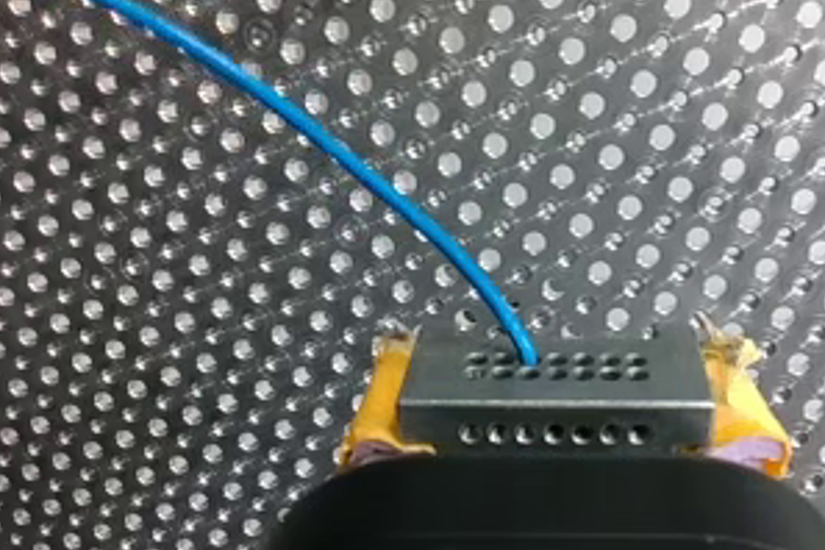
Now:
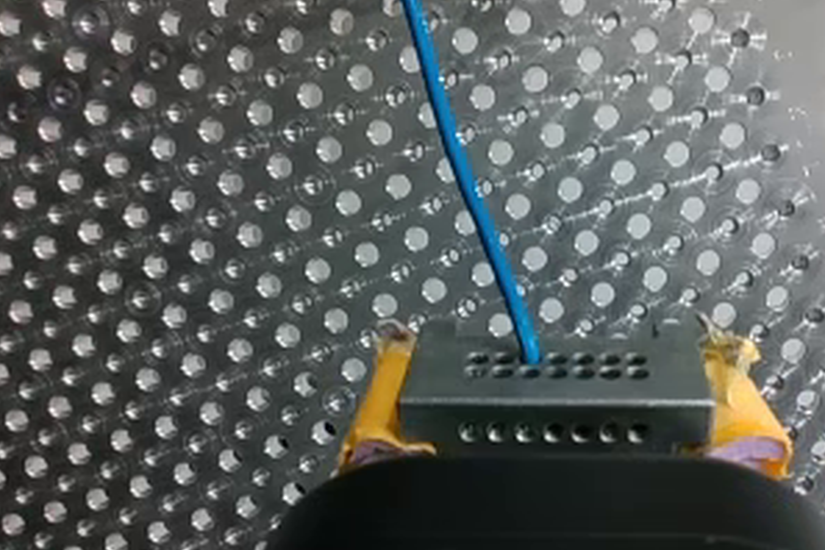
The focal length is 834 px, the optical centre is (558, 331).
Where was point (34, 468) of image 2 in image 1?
[264, 391]
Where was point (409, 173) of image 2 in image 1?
[601, 89]
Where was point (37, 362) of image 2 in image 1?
[258, 296]
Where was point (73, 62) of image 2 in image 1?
[265, 2]
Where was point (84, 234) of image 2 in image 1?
[291, 173]
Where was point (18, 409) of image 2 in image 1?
[244, 340]
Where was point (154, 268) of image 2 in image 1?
[358, 201]
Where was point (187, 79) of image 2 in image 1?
[376, 10]
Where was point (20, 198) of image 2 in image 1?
[228, 141]
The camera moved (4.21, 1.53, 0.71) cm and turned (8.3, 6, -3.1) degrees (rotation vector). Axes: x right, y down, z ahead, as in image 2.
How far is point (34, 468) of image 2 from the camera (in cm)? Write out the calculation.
Match in image 1: (264, 391)
Lens distortion: small
With the camera's turn undone = (264, 391) rotated by (-8.3, -6, 3.1) degrees = (148, 500)
Parallax in x = 148 - 34 = 114 px
Pixels from centre = 148 - 558 = -410 px
Depth = (focal length * move right - pixels from centre * move ahead) / parallax = (834 * 4.21 - (-410) * 0.71) / 114 = (3511.14 - (-291.1)) / 114 = 3802.24 / 114 = 33.4 cm
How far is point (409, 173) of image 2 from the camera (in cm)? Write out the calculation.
Match in image 1: (601, 89)
Lens distortion: small
With the camera's turn undone = (601, 89) rotated by (-8.3, -6, 3.1) degrees = (523, 216)
Parallax in x = 523 - 409 = 114 px
Pixels from centre = 523 - 558 = -35 px
Depth = (focal length * move right - pixels from centre * move ahead) / parallax = (834 * 4.21 - (-35) * 0.71) / 114 = (3511.14 - (-24.85)) / 114 = 3535.99 / 114 = 31.0 cm
